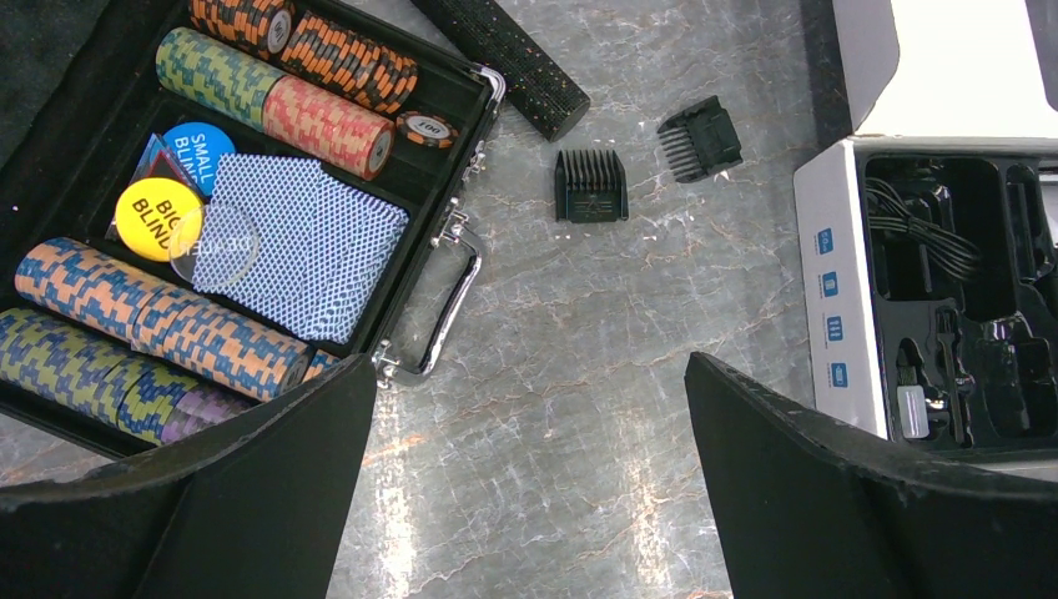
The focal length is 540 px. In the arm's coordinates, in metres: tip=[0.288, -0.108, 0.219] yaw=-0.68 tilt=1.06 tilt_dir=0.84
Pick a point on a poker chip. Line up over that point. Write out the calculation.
Poker chip: at (332, 56)
Spot straight below the gripper: (504, 386)
Offset right in the picture ≈ -0.108 m
Offset up in the picture ≈ 0.197 m
Picture right, in the arm's axes = (cos(yaw), sin(yaw)) = (cos(-0.68), sin(-0.68)) = (0.778, -0.629)
Picture up, in the arm's axes = (-sin(yaw), cos(yaw)) = (0.629, 0.778)
Move = offset right × picture right + offset up × picture up = -0.108 × (0.778, -0.629) + 0.197 × (0.629, 0.778) = (0.040, 0.221) m
Goal = tip + move = (0.288, -0.108) + (0.040, 0.221) = (0.328, 0.113) m
Length of the move = √(0.040² + 0.221²) = 0.225 m
Already lined up (within 0.02 m)? 0.225 ≥ 0.02, so no
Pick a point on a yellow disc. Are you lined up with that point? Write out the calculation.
Yellow disc: at (156, 200)
Spot straight below the gripper: (504, 386)
Offset right in the picture ≈ -0.209 m
Offset up in the picture ≈ 0.109 m
Picture right, in the arm's axes = (cos(yaw), sin(yaw)) = (cos(-0.68), sin(-0.68)) = (0.778, -0.629)
Picture up, in the arm's axes = (-sin(yaw), cos(yaw)) = (0.629, 0.778)
Move = offset right × picture right + offset up × picture up = -0.209 × (0.778, -0.629) + 0.109 × (0.629, 0.778) = (-0.094, 0.216) m
Goal = tip + move = (0.288, -0.108) + (-0.094, 0.216) = (0.194, 0.108) m
Length of the move = √((-0.094)² + 0.216²) = 0.236 m
Lined up (within 0.02 m)? 0.236 ≥ 0.02, so no
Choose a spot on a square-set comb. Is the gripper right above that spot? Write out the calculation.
Square-set comb: at (699, 137)
Spot straight below the gripper: (504, 386)
Offset right in the picture ≈ 0.136 m
Offset up in the picture ≈ 0.173 m
Picture right, in the arm's axes = (cos(yaw), sin(yaw)) = (cos(-0.68), sin(-0.68)) = (0.778, -0.629)
Picture up, in the arm's axes = (-sin(yaw), cos(yaw)) = (0.629, 0.778)
Move = offset right × picture right + offset up × picture up = 0.136 × (0.778, -0.629) + 0.173 × (0.629, 0.778) = (0.215, 0.049) m
Goal = tip + move = (0.288, -0.108) + (0.215, 0.049) = (0.503, -0.059) m
Length of the move = √(0.215² + 0.049²) = 0.221 m
Lined up (within 0.02 m)? 0.221 ≥ 0.02, so no
